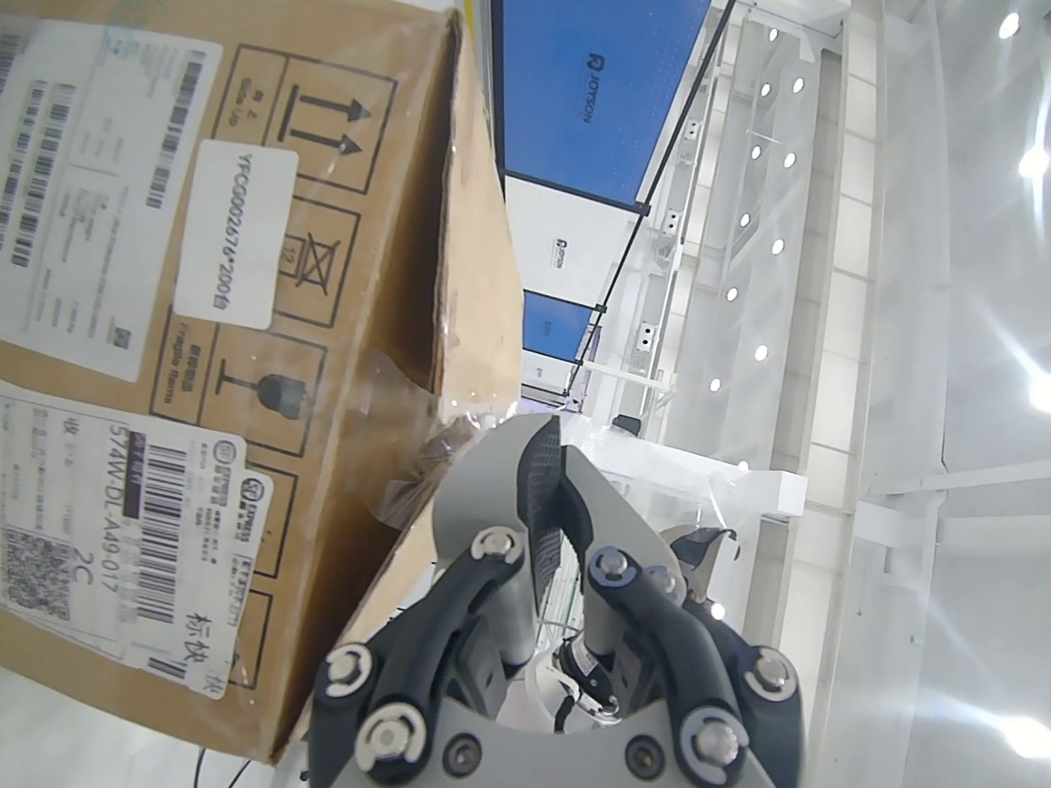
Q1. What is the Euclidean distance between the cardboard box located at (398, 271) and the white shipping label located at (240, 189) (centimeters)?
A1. roughly 4.7 cm

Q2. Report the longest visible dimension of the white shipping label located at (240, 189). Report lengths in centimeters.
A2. Roughly 5.0 cm.

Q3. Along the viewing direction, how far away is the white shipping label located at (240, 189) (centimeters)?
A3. 11.5 cm or so.

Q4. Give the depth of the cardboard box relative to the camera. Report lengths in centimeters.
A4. 12.9 cm.

